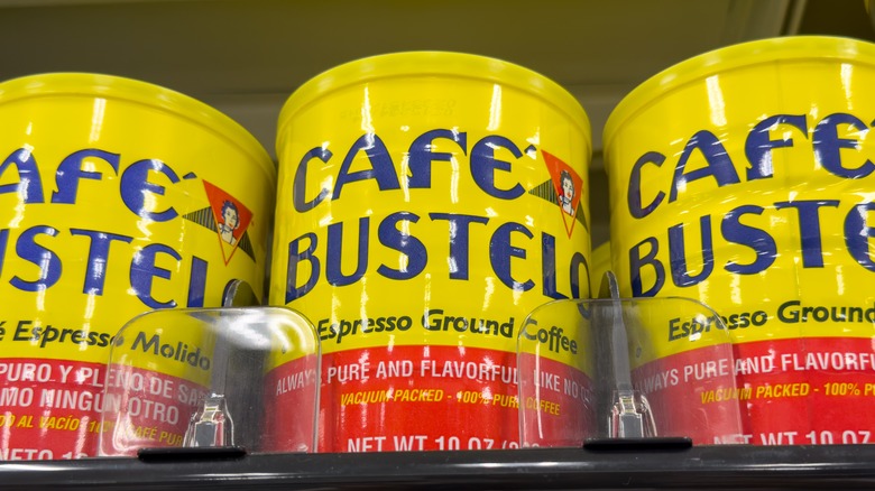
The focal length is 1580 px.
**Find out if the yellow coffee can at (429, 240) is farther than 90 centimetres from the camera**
no

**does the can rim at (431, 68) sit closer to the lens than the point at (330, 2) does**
yes

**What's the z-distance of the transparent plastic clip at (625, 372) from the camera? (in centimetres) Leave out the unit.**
48.6

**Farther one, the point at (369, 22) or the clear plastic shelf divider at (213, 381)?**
point at (369, 22)

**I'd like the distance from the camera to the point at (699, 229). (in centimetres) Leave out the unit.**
51.8

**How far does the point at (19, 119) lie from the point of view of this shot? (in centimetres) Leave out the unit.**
55.7

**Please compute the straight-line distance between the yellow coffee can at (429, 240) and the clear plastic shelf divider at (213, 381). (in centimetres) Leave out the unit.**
8.3

